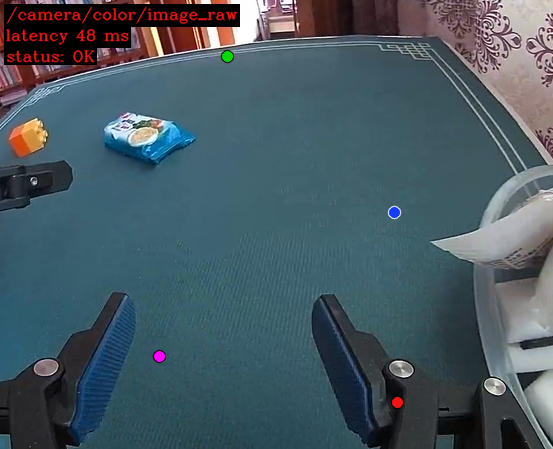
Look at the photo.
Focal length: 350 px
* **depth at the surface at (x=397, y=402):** 7.3 cm
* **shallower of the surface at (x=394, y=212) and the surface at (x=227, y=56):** The surface at (x=394, y=212)
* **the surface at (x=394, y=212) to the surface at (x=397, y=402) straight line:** 16.9 cm
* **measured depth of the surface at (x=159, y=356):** 16.9 cm
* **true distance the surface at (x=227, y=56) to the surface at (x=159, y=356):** 44.7 cm
